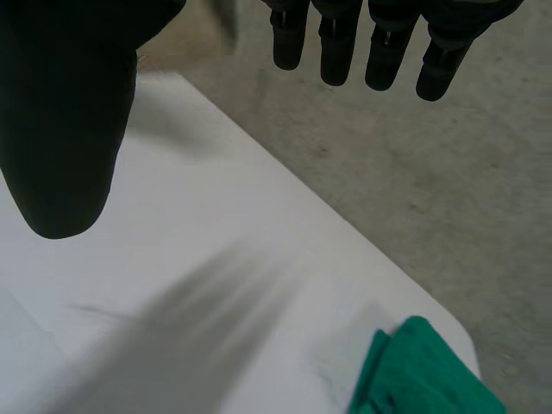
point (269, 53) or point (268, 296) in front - point (268, 296)
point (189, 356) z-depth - 264 millimetres
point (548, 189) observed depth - 543 millimetres
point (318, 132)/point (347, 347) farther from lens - point (318, 132)
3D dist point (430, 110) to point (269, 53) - 322 millimetres
